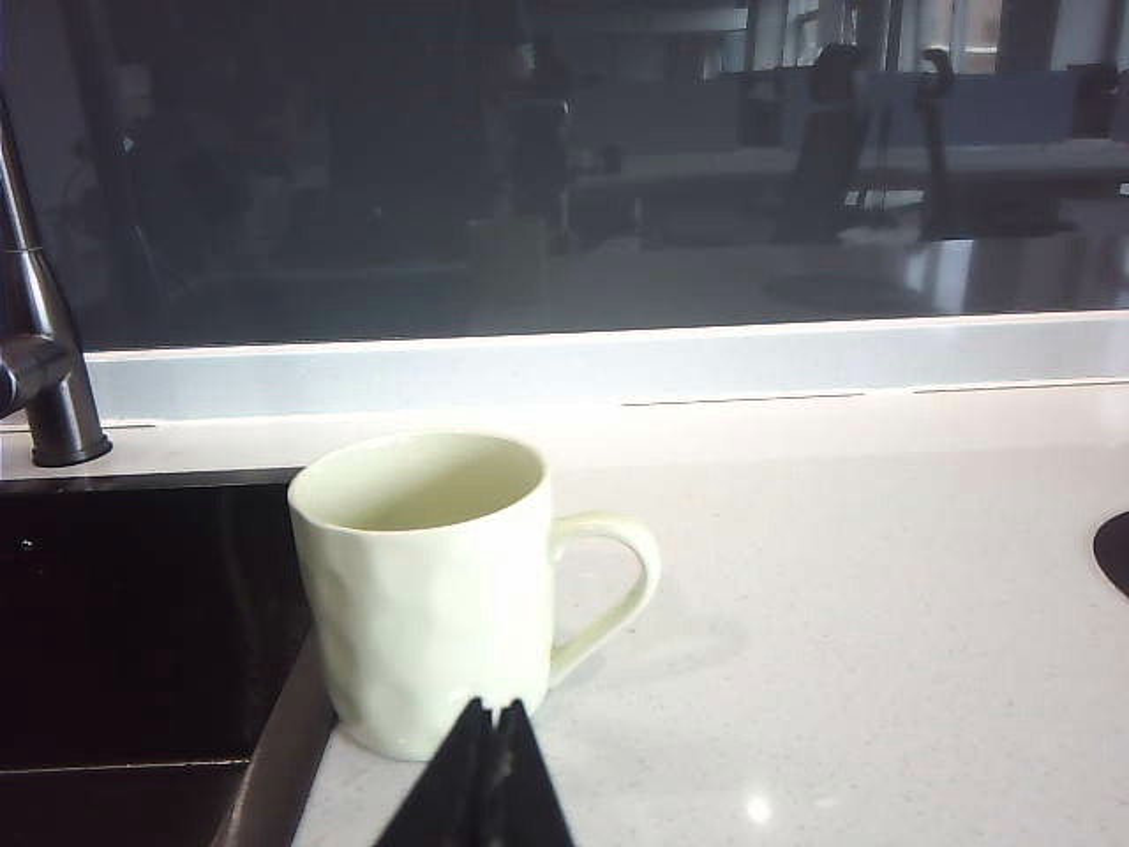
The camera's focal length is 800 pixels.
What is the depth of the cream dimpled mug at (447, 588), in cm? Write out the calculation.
Real span ~ 11.9 cm
Edges: (314, 619), (654, 541)
Apparent span = sqrt((654 - 314)**2 + (619 - 541)**2) = 349 px
Distance = focal length * real span / apparent span = 800 * 11.9 / 349 = 27.3 cm
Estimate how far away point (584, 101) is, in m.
0.57
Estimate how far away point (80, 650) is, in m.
0.39
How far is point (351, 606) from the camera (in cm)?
26.5
